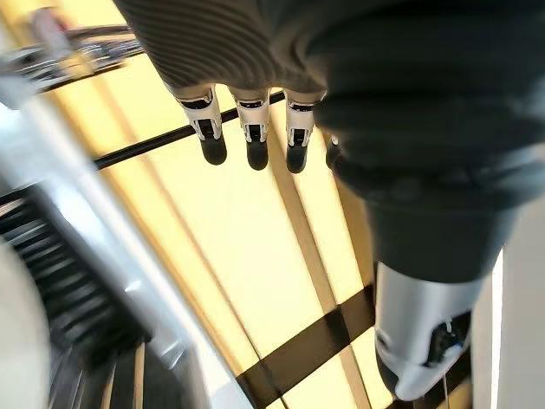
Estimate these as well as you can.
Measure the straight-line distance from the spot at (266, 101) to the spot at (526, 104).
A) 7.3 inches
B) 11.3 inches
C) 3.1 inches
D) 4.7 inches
D
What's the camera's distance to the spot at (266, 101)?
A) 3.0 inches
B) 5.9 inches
B
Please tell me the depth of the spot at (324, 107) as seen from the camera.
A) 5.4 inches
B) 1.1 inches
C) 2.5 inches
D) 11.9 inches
C
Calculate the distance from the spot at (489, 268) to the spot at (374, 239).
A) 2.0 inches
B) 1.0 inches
B
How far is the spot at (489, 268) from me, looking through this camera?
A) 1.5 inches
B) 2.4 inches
B
